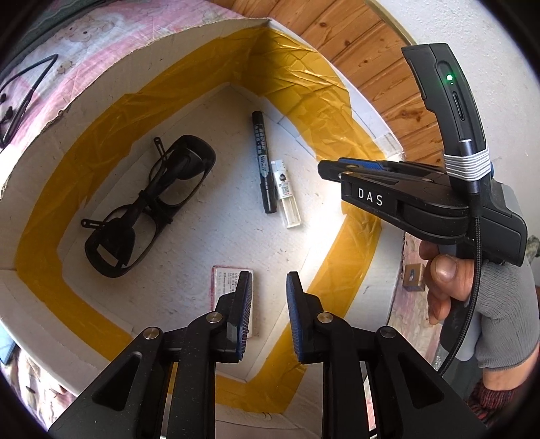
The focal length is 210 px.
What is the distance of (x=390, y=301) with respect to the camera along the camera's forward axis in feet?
0.403

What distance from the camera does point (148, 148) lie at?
17.3 cm

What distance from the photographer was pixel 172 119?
0.180 meters

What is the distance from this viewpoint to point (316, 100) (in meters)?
0.212

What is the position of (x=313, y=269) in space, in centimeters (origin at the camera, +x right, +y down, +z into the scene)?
(5.3, 5.2, 22.8)

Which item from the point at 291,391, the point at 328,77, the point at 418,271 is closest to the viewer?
the point at 291,391

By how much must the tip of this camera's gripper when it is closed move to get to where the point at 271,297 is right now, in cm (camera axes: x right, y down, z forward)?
(0.5, 4.4, 8.2)

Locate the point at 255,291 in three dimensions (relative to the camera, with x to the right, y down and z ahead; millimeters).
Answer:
(-11, 70, 206)

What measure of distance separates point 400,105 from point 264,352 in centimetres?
55.6

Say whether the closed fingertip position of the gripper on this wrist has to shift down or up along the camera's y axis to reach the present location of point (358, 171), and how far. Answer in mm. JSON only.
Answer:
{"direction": "up", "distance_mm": 70}

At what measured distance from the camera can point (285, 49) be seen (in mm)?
167

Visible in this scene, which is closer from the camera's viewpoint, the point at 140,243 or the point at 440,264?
the point at 440,264

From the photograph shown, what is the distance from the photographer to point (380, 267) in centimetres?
15.0

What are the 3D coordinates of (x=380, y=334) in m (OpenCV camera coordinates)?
(0.044, 0.043, 0.064)

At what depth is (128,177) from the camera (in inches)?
6.33

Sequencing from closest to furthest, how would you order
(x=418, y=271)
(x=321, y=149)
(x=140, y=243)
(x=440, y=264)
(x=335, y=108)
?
1. (x=440, y=264)
2. (x=140, y=243)
3. (x=335, y=108)
4. (x=321, y=149)
5. (x=418, y=271)

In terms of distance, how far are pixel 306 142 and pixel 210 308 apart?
237 mm

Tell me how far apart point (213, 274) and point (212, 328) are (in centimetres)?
11.1

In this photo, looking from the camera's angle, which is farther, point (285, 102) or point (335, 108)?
point (285, 102)

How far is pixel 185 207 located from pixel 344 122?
20.3 centimetres

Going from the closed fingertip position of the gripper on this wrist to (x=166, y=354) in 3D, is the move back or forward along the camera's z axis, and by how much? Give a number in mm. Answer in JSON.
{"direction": "back", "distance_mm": 69}

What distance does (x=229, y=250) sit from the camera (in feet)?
0.659

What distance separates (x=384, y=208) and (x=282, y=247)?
0.148 meters

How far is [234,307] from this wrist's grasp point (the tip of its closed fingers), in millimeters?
47

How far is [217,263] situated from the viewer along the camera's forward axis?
192mm

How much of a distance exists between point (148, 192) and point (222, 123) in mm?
127

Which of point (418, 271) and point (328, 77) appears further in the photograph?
point (418, 271)
